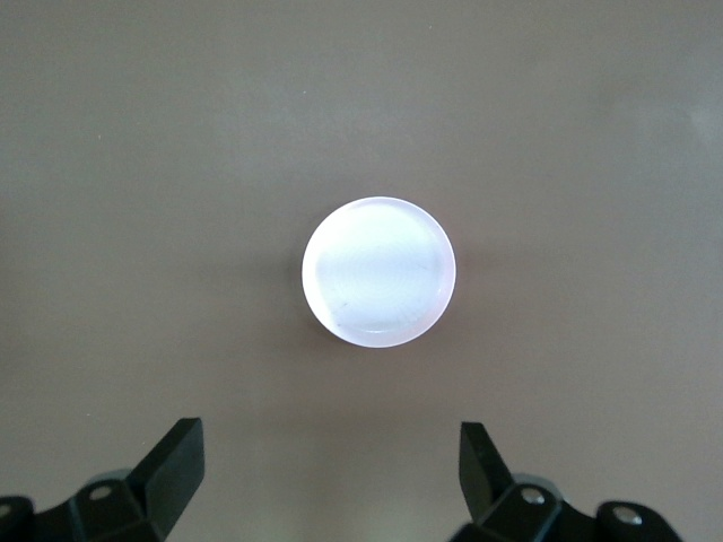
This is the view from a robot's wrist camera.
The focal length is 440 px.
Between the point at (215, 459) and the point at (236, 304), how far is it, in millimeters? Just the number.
218
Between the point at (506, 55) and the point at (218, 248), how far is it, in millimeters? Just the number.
409
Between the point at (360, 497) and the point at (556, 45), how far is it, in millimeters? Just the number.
628
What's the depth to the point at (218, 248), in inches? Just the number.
20.8
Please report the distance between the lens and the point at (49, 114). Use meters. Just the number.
0.491
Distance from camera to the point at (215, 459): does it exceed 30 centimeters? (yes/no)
Yes.
